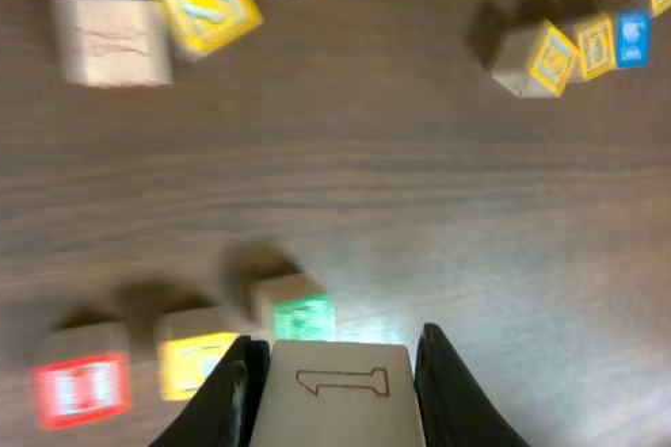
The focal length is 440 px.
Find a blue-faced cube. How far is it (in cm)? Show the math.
Position in the image: (632, 20)
Endpoints: (633, 11), (633, 67)
Apparent size = 67 − 11 = 56 px
Physical size ≈ 3.4 cm
Depth = focal length × physical size / apparent size = 440 × 3.4 / 56 = 26.7 cm
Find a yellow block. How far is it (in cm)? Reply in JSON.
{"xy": [193, 354], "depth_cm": 20.0}
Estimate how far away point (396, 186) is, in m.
0.261
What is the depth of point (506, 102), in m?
0.283
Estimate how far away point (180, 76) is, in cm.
20.1
